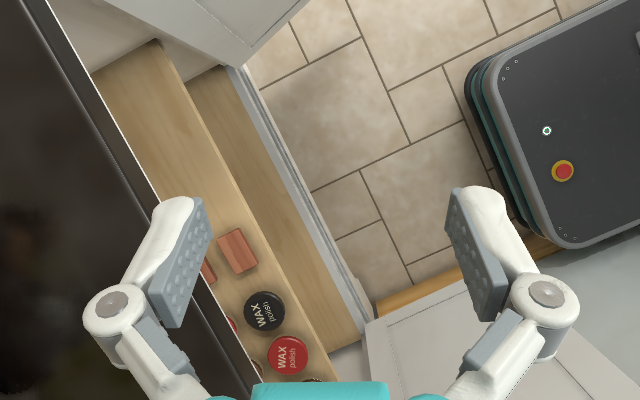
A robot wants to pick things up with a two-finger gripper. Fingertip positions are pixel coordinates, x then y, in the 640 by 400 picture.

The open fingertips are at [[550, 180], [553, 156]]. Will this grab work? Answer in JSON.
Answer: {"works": false, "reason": "slips"}

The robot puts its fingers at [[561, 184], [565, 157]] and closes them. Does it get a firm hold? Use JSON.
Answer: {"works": true}

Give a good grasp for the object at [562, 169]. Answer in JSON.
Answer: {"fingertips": [[559, 183], [567, 158]]}

